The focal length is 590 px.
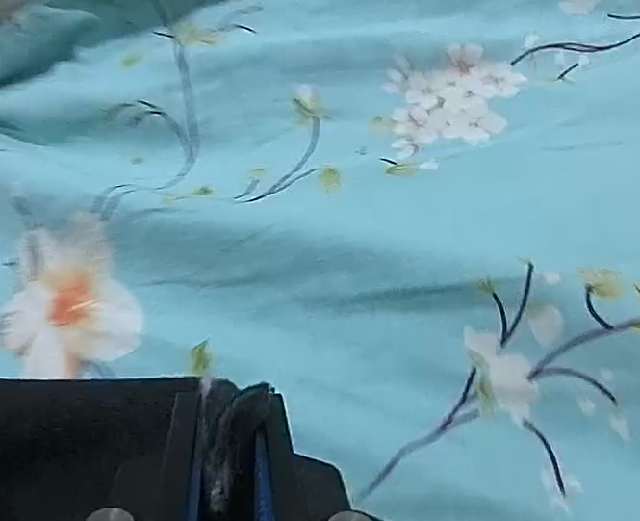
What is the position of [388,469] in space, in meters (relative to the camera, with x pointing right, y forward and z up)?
(0.023, 0.182, -0.066)

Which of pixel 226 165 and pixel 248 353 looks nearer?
pixel 248 353

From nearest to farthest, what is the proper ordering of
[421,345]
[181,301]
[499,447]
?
[499,447] < [421,345] < [181,301]

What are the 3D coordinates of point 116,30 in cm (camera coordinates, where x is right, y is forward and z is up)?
(-13.9, 38.1, 16.3)

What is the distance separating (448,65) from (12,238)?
274 millimetres

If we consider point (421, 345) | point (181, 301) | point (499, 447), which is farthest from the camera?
point (181, 301)

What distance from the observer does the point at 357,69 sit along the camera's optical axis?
315 millimetres

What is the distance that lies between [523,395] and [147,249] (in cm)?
17.9

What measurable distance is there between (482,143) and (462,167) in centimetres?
2.0

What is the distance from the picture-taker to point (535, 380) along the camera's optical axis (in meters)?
0.18

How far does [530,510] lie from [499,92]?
20.1 cm

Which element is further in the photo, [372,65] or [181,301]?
[372,65]

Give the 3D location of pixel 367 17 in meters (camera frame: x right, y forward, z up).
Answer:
(0.031, 0.327, 0.140)

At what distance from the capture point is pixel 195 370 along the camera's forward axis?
23.7cm

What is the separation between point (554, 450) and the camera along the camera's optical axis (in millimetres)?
165

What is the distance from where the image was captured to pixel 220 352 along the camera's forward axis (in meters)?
0.24

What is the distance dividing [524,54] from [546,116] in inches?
1.91

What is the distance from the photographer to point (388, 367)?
0.20 metres

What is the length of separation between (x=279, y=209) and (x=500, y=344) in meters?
0.10

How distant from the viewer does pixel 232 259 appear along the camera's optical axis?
0.25 m

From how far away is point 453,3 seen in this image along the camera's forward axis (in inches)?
12.43

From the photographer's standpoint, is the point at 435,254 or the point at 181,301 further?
the point at 181,301

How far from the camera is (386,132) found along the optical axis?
29.2 cm
